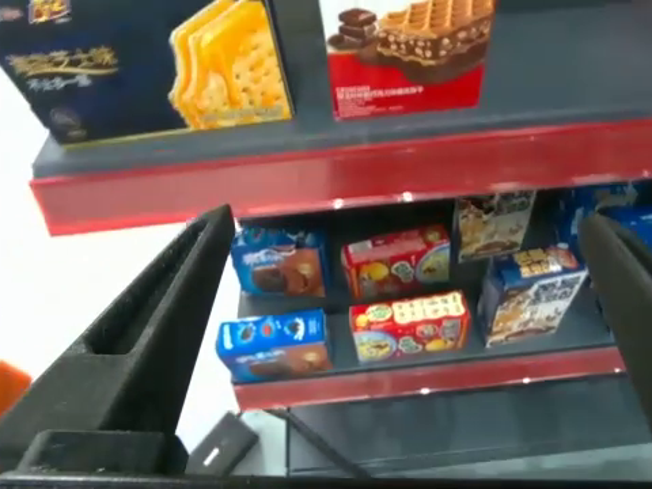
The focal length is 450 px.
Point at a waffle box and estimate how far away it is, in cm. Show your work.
Position in the image: (128, 68)
Edges: (6, 71), (281, 71)
Span in the image = 281 - 6 = 275 px
Physical span ≈ 15.4 cm
Distance = focal length * physical span / span in the image = 450 * 15.4 / 275 = 25.2 cm
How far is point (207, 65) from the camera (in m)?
0.261
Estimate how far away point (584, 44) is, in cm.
33.2
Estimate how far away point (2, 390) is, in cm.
35.2
